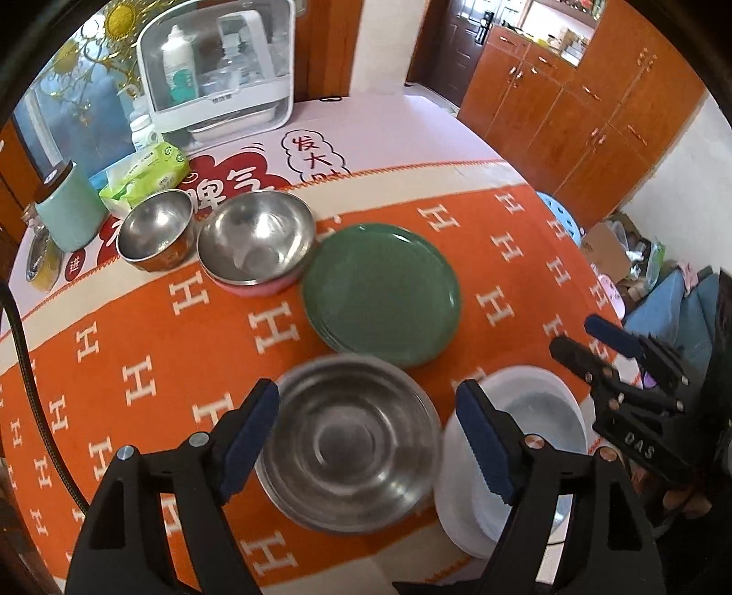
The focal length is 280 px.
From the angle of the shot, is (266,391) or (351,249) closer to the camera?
(266,391)

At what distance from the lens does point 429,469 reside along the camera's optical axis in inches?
7.86

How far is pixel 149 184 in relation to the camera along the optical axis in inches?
11.25

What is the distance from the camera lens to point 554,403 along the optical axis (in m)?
0.26

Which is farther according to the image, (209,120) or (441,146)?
(441,146)

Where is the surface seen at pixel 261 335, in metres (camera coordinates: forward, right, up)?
(0.275, -0.106, -0.026)

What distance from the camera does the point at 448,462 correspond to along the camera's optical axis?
0.760ft

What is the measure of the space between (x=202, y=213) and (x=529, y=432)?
0.51 metres

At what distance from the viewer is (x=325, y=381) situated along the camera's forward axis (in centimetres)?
23.3

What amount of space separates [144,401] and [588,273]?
0.70 m

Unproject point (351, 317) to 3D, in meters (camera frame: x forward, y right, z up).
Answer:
(0.288, -0.013, -0.007)

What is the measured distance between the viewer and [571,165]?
46.62 inches

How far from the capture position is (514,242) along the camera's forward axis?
0.39 meters

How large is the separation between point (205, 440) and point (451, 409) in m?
0.25

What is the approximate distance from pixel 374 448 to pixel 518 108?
2.09 m

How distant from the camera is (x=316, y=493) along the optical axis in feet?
0.67

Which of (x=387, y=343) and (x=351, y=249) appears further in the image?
(x=351, y=249)
